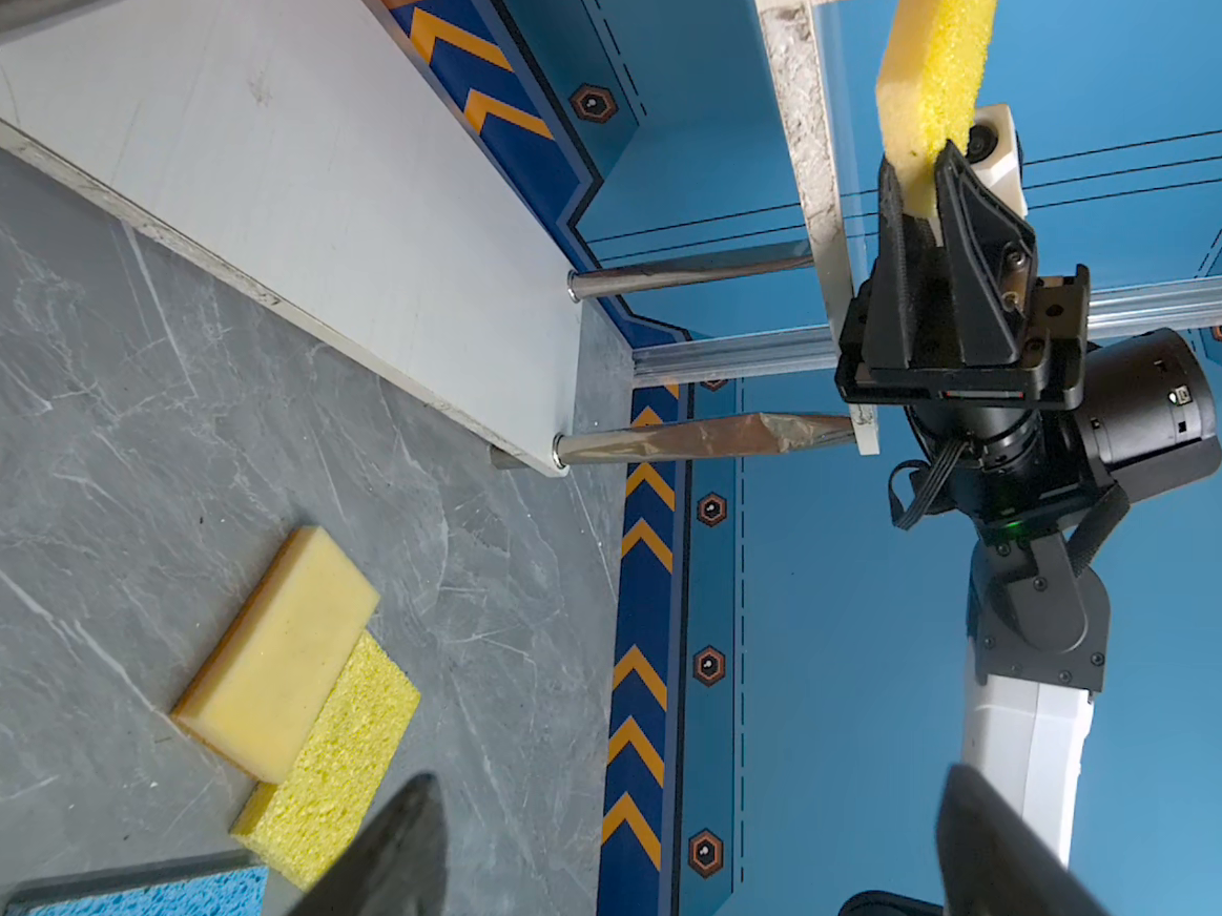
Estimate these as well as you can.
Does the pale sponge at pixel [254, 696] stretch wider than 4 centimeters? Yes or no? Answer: Yes.
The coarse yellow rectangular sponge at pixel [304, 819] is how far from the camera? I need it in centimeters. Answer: Roughly 41.0 centimeters from the viewpoint.
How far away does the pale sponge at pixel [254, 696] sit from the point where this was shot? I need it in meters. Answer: Approximately 0.378 meters.
